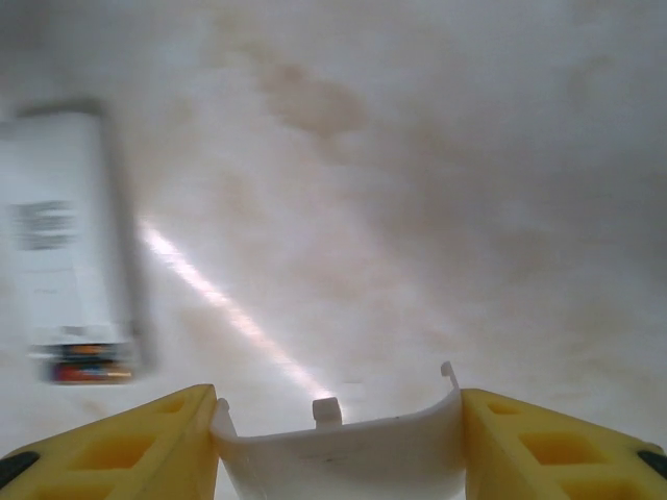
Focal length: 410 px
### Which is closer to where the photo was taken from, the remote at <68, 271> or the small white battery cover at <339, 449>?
small white battery cover

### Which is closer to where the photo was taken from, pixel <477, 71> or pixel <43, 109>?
pixel <477, 71>

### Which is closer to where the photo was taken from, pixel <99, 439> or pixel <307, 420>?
pixel <99, 439>

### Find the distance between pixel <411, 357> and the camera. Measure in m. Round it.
0.19

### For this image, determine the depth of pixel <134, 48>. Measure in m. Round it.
0.18

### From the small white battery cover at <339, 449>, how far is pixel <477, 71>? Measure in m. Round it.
0.15

